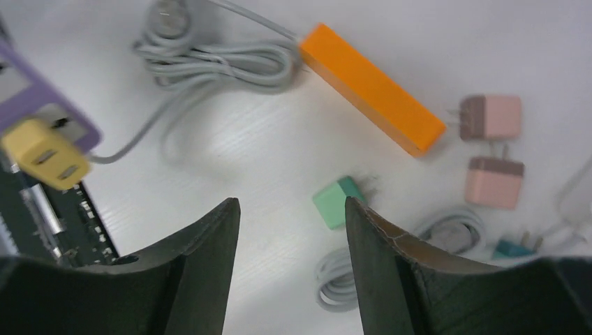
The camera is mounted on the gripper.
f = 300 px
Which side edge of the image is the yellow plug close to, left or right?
Left
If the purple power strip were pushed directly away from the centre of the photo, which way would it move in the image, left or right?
Left
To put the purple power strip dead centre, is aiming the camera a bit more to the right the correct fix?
No
